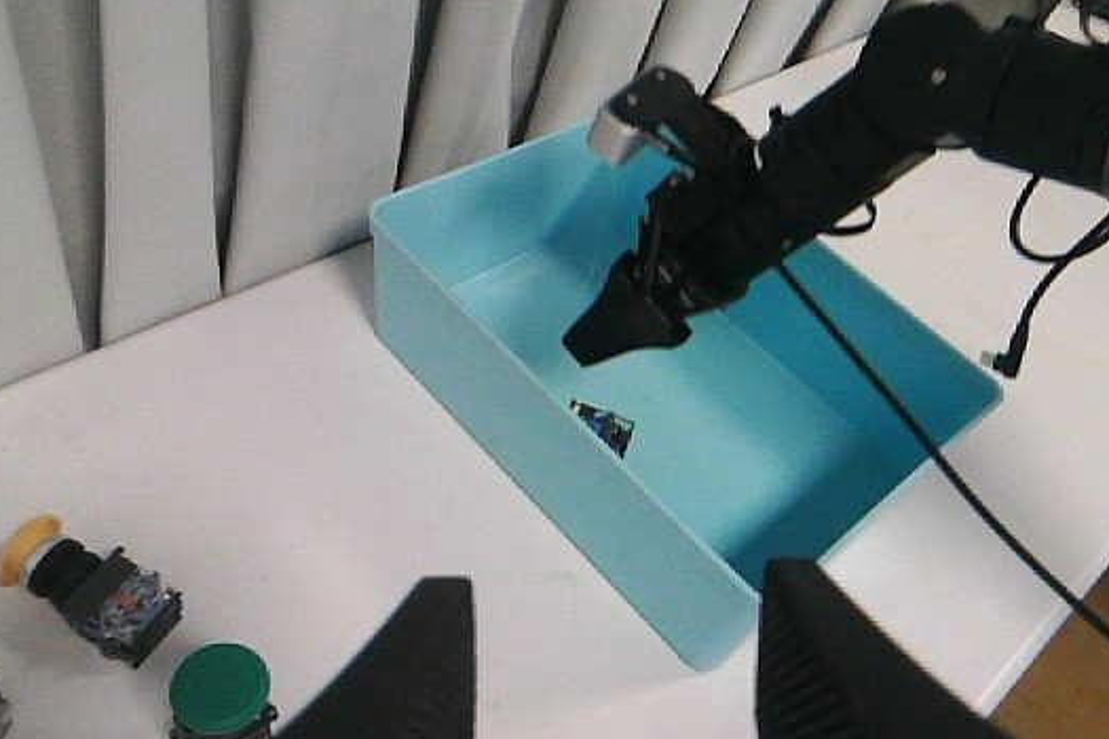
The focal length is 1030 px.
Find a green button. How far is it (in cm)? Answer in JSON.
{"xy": [218, 687], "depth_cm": 42.6}
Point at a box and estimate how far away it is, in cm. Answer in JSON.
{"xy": [763, 450], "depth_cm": 67.4}
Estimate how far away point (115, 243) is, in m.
0.547
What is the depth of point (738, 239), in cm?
50.0
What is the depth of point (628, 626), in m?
0.572
